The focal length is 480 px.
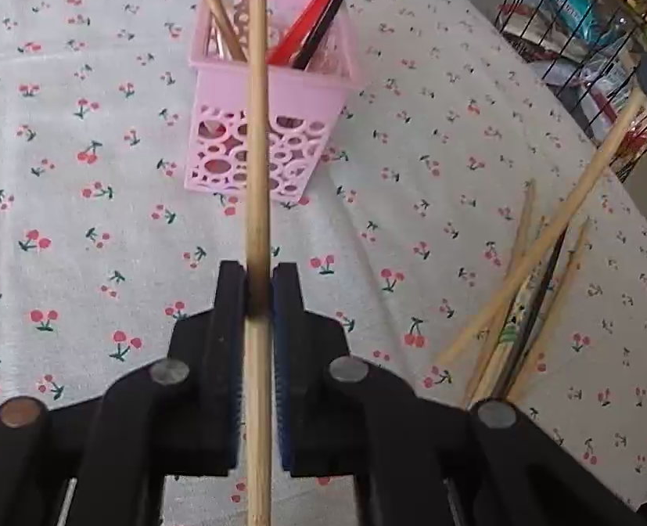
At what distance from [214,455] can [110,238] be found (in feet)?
0.638

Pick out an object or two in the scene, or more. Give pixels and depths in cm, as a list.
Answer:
- pink basket (310, 142): 23.5 cm
- bamboo chopstick (257, 134): 13.8 cm

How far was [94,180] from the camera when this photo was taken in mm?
247

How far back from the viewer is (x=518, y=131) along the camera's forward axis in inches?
15.08

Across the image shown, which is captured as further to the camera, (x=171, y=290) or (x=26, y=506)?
(x=171, y=290)

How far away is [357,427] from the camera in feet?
0.257

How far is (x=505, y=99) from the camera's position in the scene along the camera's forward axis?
399mm

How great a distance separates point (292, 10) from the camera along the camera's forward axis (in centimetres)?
23.1

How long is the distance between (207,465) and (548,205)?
0.348 metres

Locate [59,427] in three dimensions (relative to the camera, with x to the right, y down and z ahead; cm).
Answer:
(-4.3, 3.1, 7.0)

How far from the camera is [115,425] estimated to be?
68 mm

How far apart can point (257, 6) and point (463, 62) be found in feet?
1.074

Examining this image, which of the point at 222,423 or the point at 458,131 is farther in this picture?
the point at 458,131

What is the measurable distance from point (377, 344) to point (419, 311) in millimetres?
35

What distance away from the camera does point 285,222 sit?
276 millimetres

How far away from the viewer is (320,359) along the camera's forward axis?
9.0 centimetres

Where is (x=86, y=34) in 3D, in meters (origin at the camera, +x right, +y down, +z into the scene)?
(-0.170, -0.159, 0.286)

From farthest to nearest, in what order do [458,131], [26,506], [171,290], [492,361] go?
[458,131], [492,361], [171,290], [26,506]
